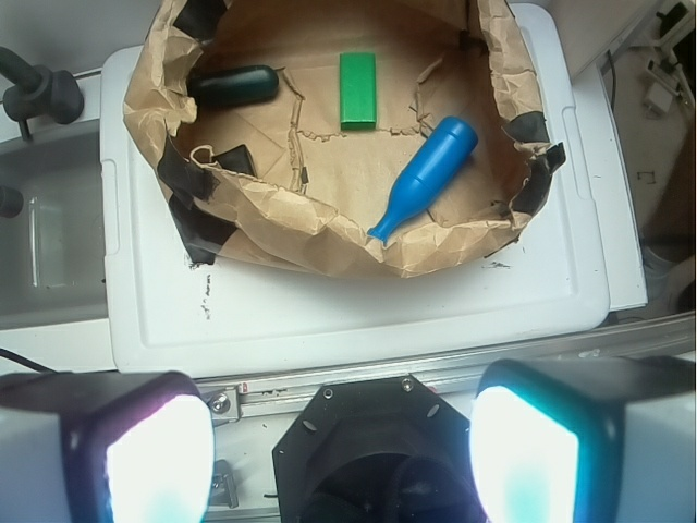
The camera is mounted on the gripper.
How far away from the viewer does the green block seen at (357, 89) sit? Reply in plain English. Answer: Along the camera's viewing axis, the green block seen at (357, 89) is 11.7 inches out.
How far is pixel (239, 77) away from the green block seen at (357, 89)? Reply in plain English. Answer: The estimated distance from the green block seen at (357, 89) to pixel (239, 77) is 3.9 inches.
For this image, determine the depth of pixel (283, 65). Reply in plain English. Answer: The distance from the camera to pixel (283, 65) is 12.1 inches.
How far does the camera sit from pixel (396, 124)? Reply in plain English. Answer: From where the picture was taken, pixel (396, 124) is about 11.8 inches away.
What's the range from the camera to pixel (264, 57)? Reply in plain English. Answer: Pixel (264, 57) is at a depth of 12.1 inches.
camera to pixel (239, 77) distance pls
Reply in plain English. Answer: The depth at pixel (239, 77) is 11.4 inches.
